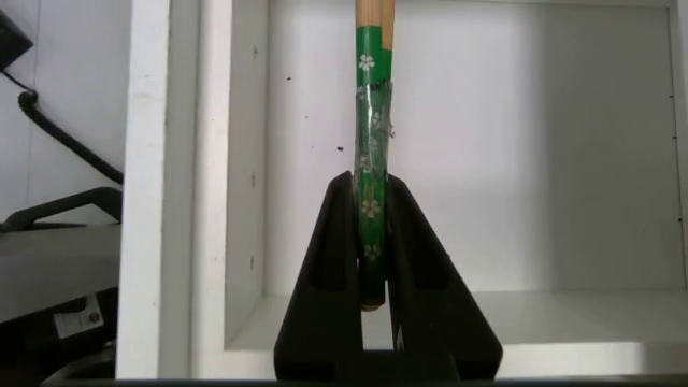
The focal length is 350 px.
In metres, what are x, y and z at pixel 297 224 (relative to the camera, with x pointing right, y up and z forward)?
(-0.041, -0.029, 0.334)

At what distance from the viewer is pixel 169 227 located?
6.28 inches

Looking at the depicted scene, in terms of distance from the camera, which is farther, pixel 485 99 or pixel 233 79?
pixel 485 99

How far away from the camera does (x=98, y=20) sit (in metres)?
0.691

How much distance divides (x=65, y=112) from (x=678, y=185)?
3.100ft

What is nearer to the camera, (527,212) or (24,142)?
(527,212)

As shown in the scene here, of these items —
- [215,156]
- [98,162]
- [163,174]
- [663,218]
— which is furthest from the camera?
[98,162]

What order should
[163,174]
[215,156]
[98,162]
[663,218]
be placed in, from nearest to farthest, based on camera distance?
[163,174] < [215,156] < [663,218] < [98,162]

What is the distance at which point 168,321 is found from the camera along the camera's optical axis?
0.523ft

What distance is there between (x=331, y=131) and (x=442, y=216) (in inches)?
5.25

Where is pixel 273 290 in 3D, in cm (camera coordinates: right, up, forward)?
(-6.3, -9.1, 33.1)

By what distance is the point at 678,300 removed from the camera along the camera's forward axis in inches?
11.43

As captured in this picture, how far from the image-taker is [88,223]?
0.476m

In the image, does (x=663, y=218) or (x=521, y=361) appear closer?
(x=521, y=361)

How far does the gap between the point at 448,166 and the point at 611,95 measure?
17.4 centimetres

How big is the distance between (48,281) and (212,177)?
397mm

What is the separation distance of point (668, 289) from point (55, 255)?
2.210ft

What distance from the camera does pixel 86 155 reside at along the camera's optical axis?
67.9 cm

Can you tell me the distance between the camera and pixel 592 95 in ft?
1.106

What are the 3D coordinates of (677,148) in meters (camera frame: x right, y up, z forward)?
(0.321, 0.043, 0.329)

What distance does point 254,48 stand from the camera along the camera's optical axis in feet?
0.872

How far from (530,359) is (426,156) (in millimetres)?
193

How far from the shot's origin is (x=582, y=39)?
33.8cm
